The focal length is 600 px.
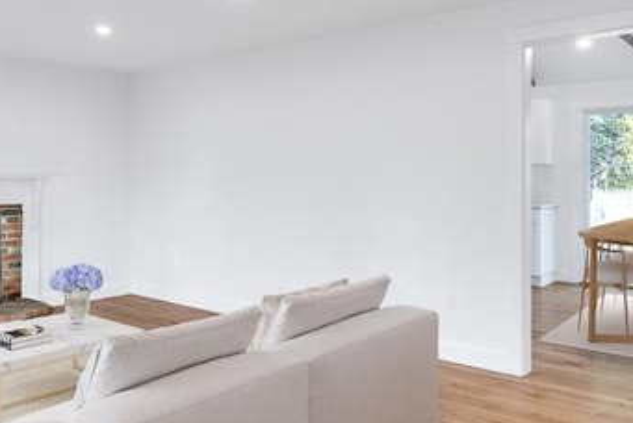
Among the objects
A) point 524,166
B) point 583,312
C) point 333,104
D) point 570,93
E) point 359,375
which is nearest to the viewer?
point 359,375

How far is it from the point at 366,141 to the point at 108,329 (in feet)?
7.77

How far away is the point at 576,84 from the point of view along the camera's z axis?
288 inches

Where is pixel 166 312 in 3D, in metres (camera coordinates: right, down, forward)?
(-1.46, 0.97, 5.65)

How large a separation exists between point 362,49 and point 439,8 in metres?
0.71

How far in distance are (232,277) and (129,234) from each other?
1587 mm

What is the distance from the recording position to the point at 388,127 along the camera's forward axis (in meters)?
4.58

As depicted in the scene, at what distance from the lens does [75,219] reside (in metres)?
5.96

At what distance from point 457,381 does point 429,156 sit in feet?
5.03

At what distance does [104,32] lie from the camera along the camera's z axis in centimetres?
455

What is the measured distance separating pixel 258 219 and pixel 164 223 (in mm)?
1340

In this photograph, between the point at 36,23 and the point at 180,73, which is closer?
the point at 36,23

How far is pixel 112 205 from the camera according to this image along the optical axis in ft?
20.7

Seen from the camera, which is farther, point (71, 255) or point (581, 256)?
point (581, 256)

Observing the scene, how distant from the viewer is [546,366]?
14.1 ft

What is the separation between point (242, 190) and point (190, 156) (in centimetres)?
79

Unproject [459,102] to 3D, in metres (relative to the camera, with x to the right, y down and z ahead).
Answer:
(0.97, -0.76, 4.25)

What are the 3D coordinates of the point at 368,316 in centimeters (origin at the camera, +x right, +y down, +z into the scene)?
(23, 48, 280)

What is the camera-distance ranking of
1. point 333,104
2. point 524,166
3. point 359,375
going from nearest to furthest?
point 359,375 < point 524,166 < point 333,104

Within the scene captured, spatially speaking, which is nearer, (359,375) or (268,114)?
(359,375)

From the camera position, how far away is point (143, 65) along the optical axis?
5972mm

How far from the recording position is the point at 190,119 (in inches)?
231

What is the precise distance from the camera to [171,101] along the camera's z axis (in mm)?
6014
